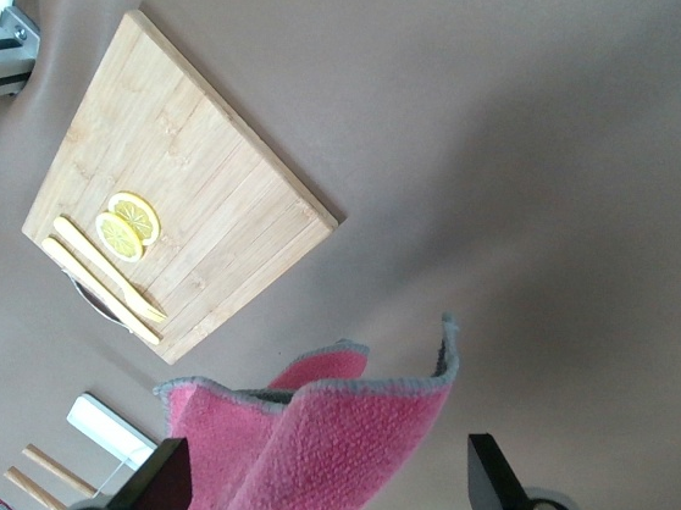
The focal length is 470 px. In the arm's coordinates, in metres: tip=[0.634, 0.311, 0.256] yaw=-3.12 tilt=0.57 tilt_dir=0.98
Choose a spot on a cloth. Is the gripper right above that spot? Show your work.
Cloth: at (298, 465)
Going straight down, the gripper lands at: (330, 442)
Error right in the image ≈ -0.008 m
Error up in the image ≈ -0.003 m
Image right, in the arm's axes = (cos(yaw), sin(yaw)) = (cos(-3.12), sin(-3.12)) = (-1.000, -0.022)
Image up, in the arm's axes = (-sin(yaw), cos(yaw)) = (0.022, -1.000)
Move = error right × image right + error up × image up = -0.008 × (-1.000, -0.022) + (-0.003) × (0.022, -1.000) = (0.008, 0.003) m
New position = tip + move = (0.634, 0.311) + (0.008, 0.003) = (0.642, 0.314) m
Length of the move = √(0.008² + 0.003²) = 0.009 m
Lined up (within 0.02 m)? 0.009 < 0.02, so yes
